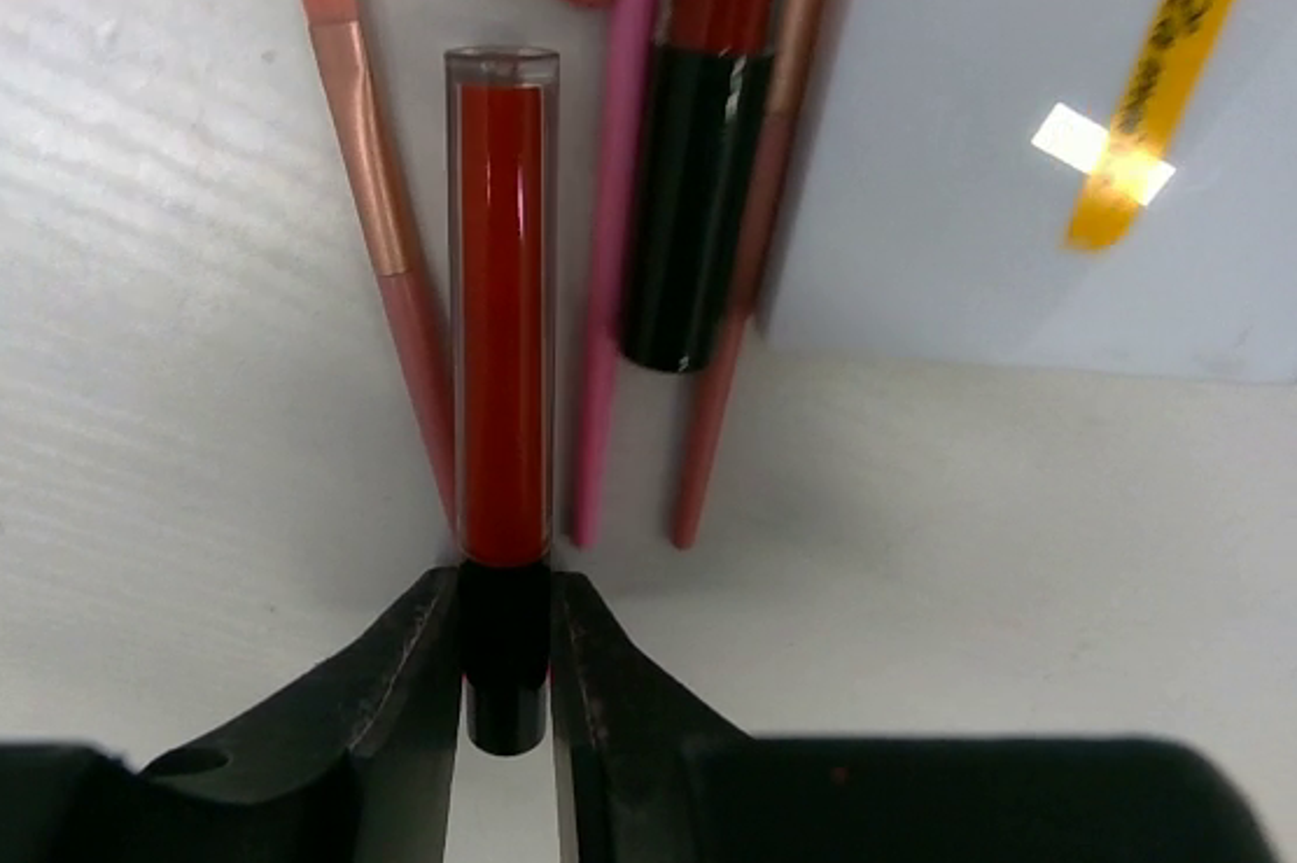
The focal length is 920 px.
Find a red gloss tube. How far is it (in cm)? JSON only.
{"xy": [500, 89], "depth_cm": 9.9}
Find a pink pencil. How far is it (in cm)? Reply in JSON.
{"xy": [610, 218], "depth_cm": 11.2}
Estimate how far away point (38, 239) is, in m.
0.11
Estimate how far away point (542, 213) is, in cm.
10.7
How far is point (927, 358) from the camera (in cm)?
11.9
